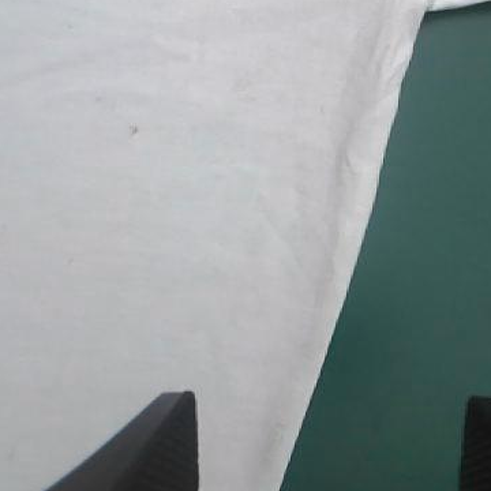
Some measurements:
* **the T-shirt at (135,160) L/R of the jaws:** left
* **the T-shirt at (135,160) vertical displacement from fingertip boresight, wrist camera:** up by 23 millimeters
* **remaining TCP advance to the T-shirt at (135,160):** 136 millimeters
